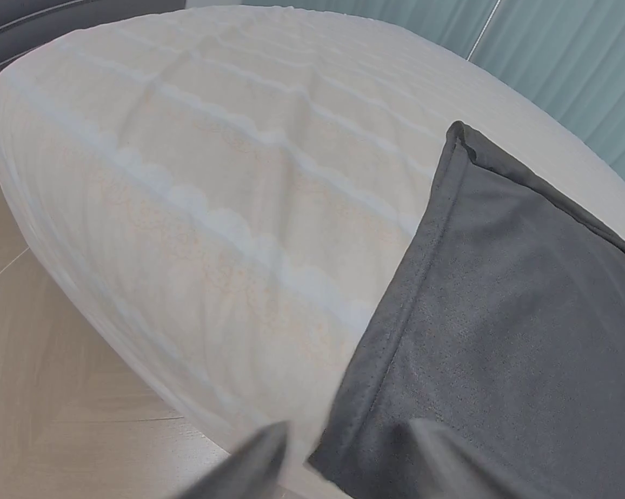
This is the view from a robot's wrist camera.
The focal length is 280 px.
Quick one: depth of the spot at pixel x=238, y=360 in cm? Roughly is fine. 11
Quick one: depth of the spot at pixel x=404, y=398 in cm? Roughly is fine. 10
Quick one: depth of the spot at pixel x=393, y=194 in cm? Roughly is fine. 18
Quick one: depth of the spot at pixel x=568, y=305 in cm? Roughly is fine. 15
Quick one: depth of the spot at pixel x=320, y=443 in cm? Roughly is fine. 10
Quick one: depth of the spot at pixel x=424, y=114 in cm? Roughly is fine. 30
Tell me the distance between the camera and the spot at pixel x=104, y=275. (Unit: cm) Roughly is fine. 13
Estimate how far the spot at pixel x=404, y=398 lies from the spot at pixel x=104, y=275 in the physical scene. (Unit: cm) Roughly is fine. 16
